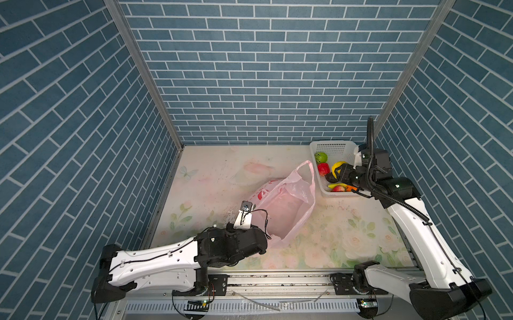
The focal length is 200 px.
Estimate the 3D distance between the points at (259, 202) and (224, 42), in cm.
67.5
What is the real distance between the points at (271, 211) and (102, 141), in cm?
72.7
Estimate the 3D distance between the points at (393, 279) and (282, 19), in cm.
94.4
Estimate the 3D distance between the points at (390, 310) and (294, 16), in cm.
113.6
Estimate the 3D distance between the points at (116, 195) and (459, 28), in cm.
138.3
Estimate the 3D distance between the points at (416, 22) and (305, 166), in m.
0.713
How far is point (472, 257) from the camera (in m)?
0.636
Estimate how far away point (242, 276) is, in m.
0.787
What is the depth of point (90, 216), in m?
0.630
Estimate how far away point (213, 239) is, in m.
0.479
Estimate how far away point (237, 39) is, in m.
0.816
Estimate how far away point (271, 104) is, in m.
1.050
